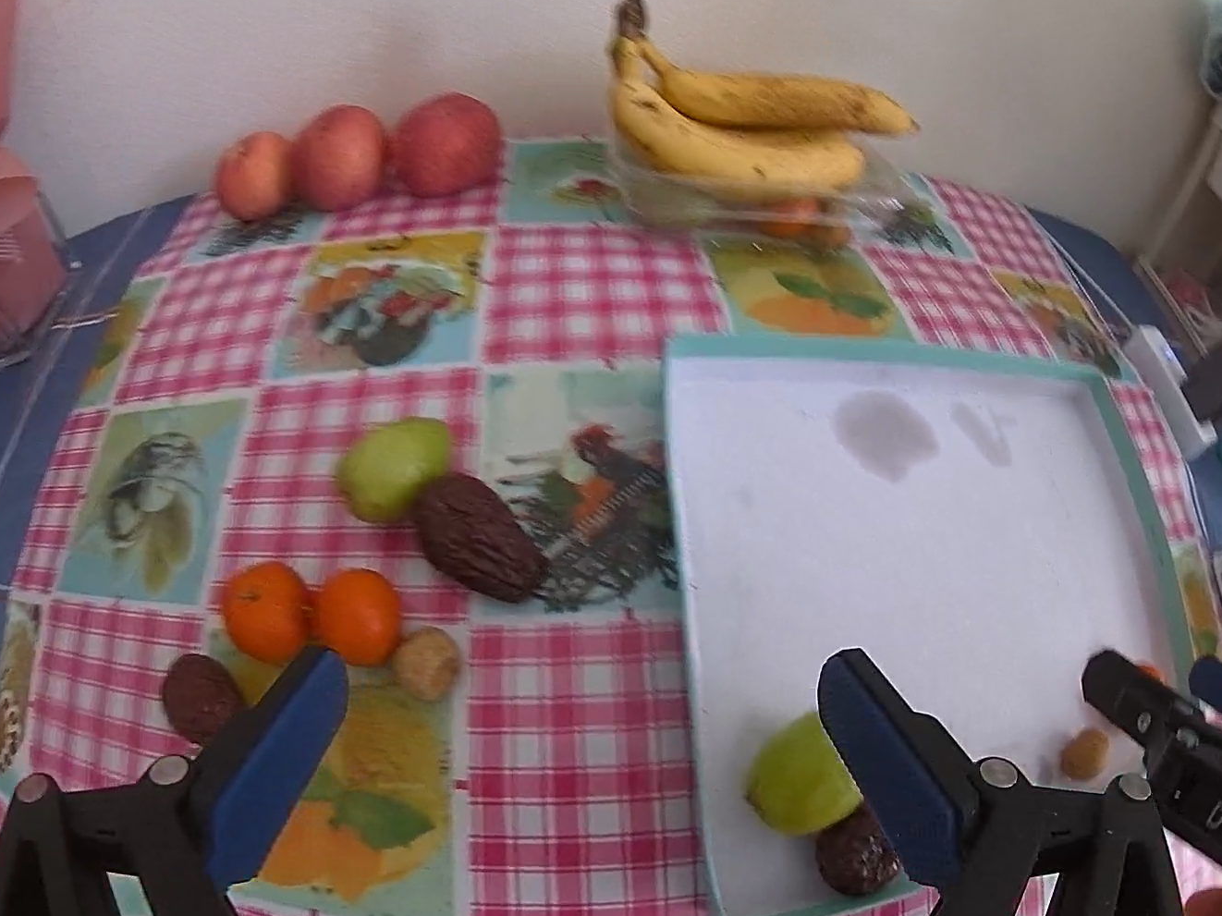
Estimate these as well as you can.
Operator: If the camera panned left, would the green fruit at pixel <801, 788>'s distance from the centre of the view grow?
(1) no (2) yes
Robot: 2
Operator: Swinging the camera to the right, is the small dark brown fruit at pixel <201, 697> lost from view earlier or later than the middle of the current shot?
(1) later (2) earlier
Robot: 2
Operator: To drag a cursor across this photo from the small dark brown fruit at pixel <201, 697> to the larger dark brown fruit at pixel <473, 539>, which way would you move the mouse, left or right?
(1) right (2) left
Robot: 1
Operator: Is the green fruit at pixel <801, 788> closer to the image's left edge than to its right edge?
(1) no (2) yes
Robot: 1
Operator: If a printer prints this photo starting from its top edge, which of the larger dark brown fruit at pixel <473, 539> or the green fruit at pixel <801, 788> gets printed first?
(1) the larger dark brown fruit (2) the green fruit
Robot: 1
